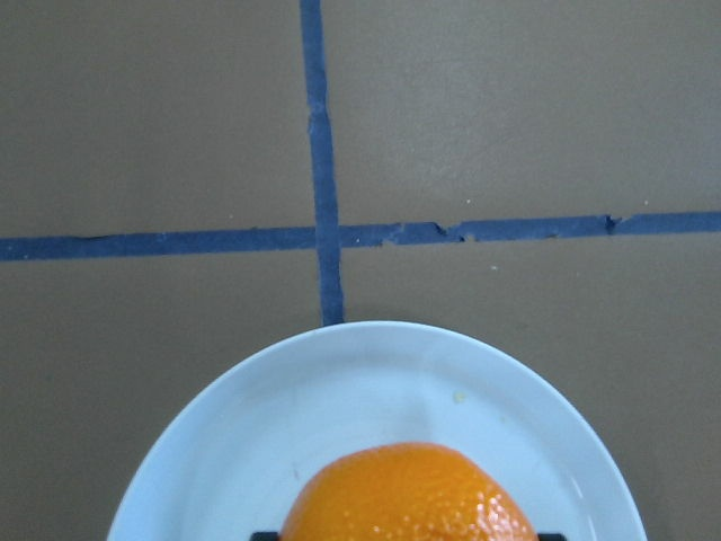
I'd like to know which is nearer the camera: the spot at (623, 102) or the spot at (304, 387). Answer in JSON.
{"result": "spot at (304, 387)"}
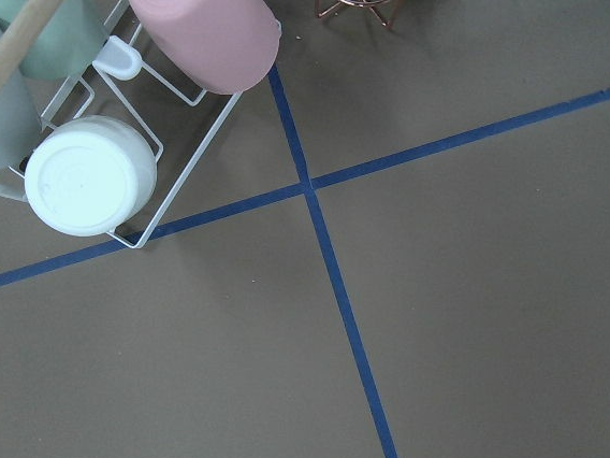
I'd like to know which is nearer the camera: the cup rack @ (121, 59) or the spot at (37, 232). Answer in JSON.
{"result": "cup rack @ (121, 59)"}
